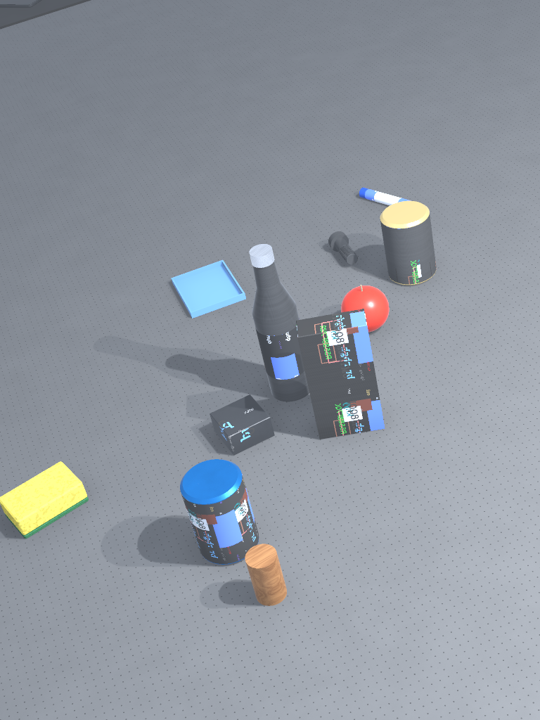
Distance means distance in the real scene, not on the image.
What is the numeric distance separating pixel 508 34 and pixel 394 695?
164.4 centimetres

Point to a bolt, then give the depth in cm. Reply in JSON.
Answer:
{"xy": [342, 247], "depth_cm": 183.7}

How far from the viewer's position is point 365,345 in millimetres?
1430

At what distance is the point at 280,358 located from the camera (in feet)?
5.083

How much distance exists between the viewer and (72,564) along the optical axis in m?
1.425

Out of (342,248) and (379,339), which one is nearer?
(379,339)

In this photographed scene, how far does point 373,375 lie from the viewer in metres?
1.459

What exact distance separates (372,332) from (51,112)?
3.872 ft

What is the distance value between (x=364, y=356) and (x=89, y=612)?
1.494 ft

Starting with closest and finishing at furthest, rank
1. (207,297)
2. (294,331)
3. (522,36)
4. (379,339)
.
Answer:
(294,331) < (379,339) < (207,297) < (522,36)

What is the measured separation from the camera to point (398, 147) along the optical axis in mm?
2115

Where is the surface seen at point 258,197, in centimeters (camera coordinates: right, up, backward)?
(-2.1, 29.2, -206.7)

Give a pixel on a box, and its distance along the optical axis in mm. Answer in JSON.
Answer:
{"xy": [340, 373], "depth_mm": 1455}

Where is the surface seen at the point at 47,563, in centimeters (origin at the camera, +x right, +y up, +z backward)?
(-27.7, -25.4, -143.5)

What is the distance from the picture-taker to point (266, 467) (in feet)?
4.916

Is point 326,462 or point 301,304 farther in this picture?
point 301,304

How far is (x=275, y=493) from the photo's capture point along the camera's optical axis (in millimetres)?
1457

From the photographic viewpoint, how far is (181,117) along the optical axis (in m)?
2.396

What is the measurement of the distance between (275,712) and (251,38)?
183.8 cm
